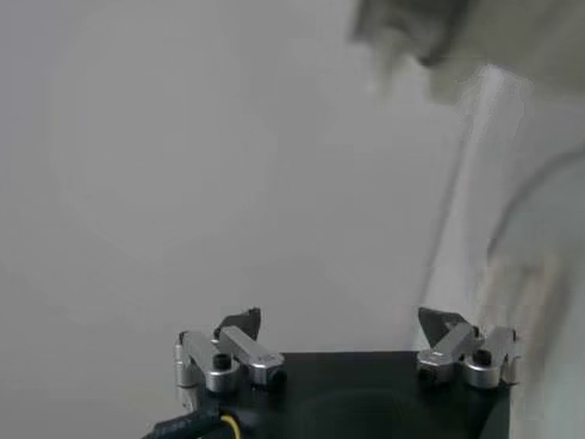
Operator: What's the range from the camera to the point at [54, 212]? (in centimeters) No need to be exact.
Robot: 68cm
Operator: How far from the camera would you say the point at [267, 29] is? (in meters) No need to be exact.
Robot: 0.61m
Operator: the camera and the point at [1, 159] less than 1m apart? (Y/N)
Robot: Y
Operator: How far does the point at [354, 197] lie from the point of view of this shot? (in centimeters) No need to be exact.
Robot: 64cm
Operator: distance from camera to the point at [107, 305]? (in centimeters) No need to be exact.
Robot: 71cm
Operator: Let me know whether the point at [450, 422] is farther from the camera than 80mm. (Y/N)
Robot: Y
